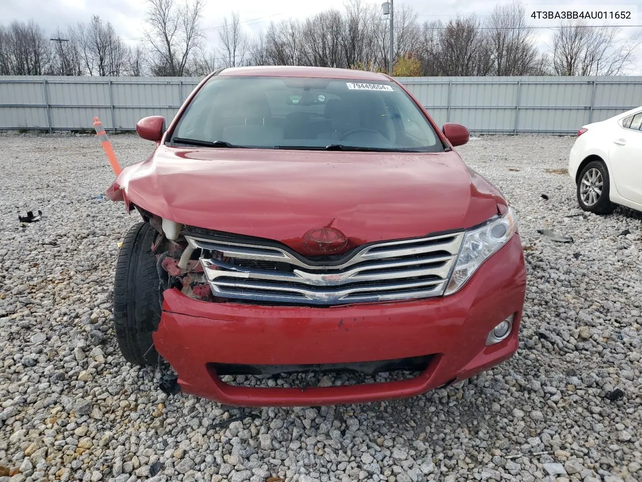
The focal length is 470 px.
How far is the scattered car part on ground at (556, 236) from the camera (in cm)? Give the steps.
Edges: (537, 230), (573, 242)
Actual span ≈ 39.8 cm
Span in pixels = √((573 − 537)² + (242 − 230)²) = 38 px
Depth = focal length × actual span ÷ span in pixels = 470 × 39.8 ÷ 38 = 492.3 cm
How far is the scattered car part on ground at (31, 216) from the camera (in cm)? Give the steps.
Edges: (18, 219), (42, 214)
Actual span ≈ 28.5 cm
Span in pixels = √((42 − 18)² + (219 − 214)²) = 25 px
Depth = focal length × actual span ÷ span in pixels = 470 × 28.5 ÷ 25 = 535.8 cm
